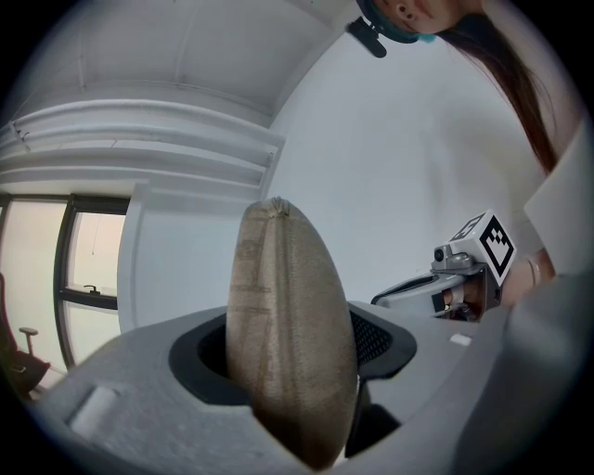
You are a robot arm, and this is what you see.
the surface at 355,204 observed depth: 0.45 m
range offset the surface at 226,258 behind the surface at 259,288: 0.92 m
spatial distance the surface at 263,175 to the surface at 173,202: 0.82 m
the surface at 361,174 distance to camera: 0.43 m
the surface at 182,263 / the surface at 361,174 distance: 1.15 m
distance camera to the surface at 263,175: 1.29 m
the surface at 182,263 z distance from camera: 0.80 m
d(the surface at 259,288, the surface at 226,258): 1.06 m
